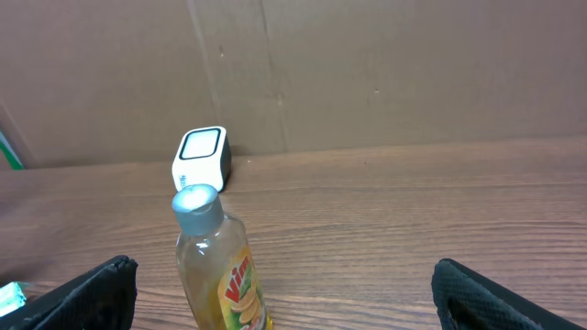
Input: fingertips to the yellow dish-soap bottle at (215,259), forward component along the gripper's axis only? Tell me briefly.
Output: Still 9.2 cm.
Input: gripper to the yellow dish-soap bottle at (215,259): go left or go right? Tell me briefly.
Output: Confirmed: left.
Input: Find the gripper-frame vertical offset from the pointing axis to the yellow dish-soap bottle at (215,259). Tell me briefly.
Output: It's 7.9 cm down.
